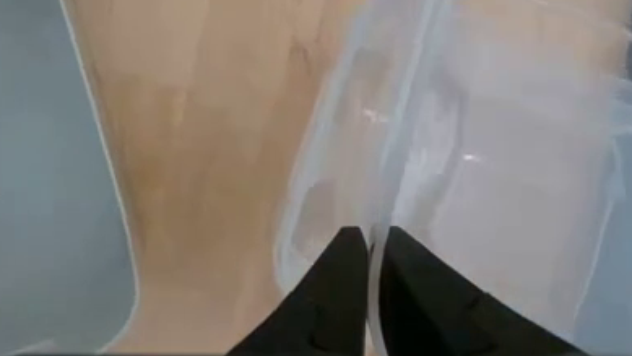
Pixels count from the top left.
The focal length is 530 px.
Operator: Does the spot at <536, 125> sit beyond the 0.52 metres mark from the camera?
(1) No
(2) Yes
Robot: 1
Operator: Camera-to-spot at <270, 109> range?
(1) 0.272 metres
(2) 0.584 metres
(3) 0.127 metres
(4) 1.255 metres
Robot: 1
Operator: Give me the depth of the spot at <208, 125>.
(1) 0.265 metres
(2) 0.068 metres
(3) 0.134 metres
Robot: 1
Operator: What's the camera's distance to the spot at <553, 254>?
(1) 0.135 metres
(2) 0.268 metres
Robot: 2
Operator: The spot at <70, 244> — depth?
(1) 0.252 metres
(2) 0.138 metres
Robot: 1
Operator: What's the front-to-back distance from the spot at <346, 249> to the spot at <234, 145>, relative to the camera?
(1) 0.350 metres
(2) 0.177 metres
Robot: 2
